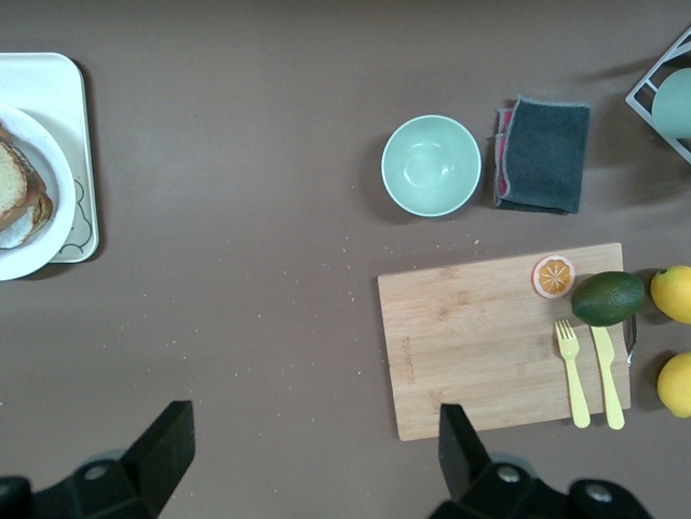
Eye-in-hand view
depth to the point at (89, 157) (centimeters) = 55.2
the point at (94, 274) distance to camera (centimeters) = 57.8
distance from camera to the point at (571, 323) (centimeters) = 56.9
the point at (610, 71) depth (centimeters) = 54.5
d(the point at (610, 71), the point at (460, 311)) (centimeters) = 37.3
